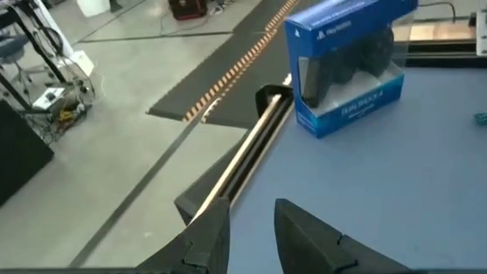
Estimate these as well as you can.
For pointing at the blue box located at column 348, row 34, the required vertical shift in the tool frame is up.
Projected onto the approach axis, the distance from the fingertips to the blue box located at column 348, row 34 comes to 35.2 centimeters.
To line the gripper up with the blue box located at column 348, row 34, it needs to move 16.5 centimeters to the right.
